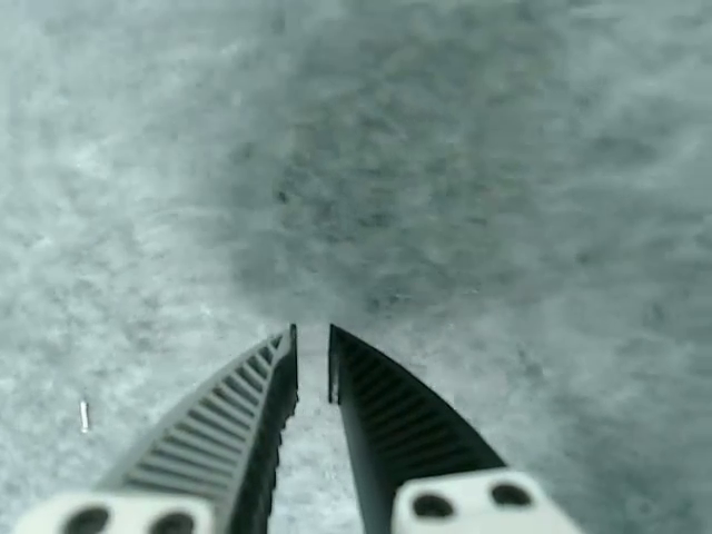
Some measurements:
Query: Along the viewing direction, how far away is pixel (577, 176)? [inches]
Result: 4.0
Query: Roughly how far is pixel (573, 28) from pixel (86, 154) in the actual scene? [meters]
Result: 0.098
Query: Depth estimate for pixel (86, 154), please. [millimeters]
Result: 105
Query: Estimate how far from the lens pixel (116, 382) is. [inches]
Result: 4.8
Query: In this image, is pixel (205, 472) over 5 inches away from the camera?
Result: Nope.
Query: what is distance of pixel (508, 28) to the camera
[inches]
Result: 3.7
